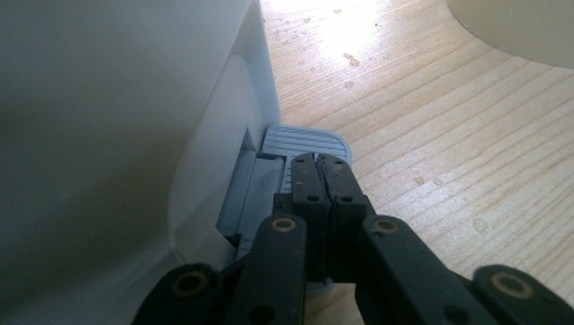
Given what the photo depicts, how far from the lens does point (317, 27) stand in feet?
0.634

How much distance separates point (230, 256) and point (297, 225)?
0.035 m

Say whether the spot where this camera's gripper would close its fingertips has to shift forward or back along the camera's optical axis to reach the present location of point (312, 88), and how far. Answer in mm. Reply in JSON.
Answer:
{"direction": "forward", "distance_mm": 50}

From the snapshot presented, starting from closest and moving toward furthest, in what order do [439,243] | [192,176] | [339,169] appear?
1. [192,176]
2. [339,169]
3. [439,243]

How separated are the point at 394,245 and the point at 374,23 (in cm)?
16.8

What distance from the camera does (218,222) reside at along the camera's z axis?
9.4 cm

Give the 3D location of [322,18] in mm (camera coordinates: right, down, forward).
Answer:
(24, -98, 198)

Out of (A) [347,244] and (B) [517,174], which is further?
(B) [517,174]

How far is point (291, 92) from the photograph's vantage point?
164 mm

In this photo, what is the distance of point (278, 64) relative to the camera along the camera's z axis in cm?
17.9

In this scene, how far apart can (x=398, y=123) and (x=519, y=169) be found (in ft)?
0.172

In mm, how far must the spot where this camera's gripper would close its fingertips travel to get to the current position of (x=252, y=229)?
32

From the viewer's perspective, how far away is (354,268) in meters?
0.077

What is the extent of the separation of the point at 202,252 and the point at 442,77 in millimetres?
147

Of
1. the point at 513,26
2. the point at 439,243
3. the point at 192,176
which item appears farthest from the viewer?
the point at 513,26

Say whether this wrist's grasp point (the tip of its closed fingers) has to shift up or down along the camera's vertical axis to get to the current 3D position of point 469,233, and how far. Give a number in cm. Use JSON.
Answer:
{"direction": "down", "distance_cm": 2.0}

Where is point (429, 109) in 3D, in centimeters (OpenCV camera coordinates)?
(7.1, -2.7, 14.5)

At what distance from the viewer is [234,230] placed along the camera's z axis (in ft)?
0.305

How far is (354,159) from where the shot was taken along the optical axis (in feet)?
0.446

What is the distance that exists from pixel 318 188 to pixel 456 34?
153 millimetres

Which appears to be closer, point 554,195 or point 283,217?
point 283,217

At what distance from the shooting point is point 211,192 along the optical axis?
8.0 centimetres

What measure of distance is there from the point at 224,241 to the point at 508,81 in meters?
0.158

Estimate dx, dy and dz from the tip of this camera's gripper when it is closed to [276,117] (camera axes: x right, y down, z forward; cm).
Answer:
(-1.4, -2.7, 1.3)

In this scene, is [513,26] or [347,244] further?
[513,26]

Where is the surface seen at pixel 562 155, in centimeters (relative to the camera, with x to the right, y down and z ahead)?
(11.6, -0.3, 12.3)

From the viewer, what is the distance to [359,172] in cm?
13.1
